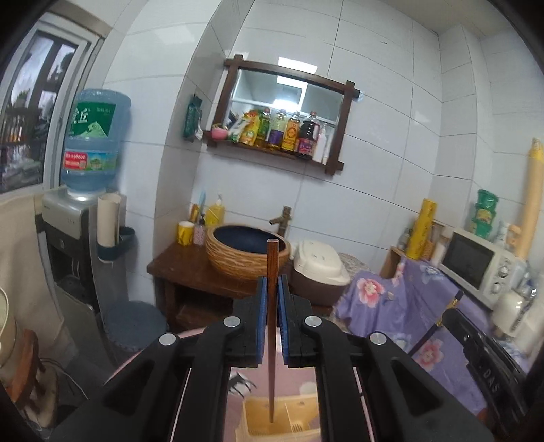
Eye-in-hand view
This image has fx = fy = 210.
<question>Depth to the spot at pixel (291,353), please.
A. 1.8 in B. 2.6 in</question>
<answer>B.</answer>
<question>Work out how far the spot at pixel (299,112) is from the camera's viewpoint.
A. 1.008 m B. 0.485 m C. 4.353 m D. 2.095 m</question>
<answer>A.</answer>
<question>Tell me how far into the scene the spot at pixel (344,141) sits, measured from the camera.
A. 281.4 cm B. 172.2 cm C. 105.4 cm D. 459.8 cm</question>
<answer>C.</answer>
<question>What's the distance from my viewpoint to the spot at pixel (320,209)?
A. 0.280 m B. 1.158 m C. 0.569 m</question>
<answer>B.</answer>
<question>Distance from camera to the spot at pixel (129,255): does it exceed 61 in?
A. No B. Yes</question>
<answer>A.</answer>
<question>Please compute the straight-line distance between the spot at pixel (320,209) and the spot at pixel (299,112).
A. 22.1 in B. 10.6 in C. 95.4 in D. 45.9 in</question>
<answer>A.</answer>
